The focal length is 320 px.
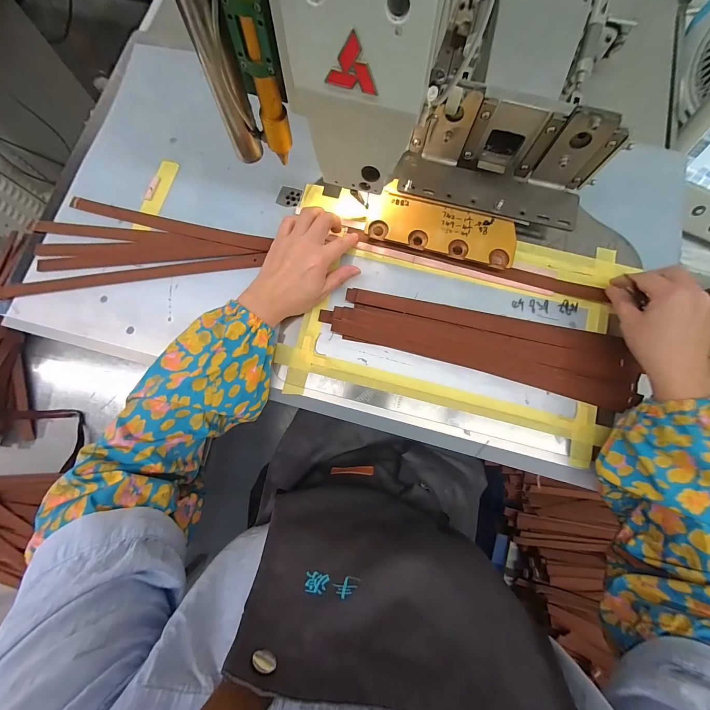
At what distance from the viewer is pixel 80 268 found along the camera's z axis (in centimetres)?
41.3

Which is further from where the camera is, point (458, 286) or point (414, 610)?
point (458, 286)

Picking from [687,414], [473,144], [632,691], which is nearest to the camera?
[632,691]

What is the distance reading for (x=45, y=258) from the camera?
1.321 ft

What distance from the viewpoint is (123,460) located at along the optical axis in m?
0.28

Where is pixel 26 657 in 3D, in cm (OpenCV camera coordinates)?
(-17.7, 16.3, 16.9)

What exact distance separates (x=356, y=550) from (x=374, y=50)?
370 millimetres

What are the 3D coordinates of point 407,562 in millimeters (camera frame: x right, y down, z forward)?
(46, 180, 276)

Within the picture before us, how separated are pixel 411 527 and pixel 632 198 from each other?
563mm

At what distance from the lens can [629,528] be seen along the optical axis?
34.5 centimetres

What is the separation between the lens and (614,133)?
330 mm

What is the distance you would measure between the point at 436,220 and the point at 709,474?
1.185 feet

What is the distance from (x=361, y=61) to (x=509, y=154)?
270 millimetres

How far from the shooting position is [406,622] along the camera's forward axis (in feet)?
0.73

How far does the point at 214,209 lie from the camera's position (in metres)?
0.42

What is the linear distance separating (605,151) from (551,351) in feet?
0.72

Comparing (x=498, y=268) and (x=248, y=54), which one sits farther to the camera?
(x=498, y=268)

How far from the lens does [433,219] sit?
39.5 centimetres

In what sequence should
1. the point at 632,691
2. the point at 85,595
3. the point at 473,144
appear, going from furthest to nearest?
the point at 473,144 → the point at 632,691 → the point at 85,595

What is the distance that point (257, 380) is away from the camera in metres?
0.34

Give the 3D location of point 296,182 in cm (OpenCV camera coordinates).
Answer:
(-7.8, -23.0, 43.0)

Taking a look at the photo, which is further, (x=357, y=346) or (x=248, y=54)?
(x=357, y=346)

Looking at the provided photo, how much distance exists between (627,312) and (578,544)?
0.46m
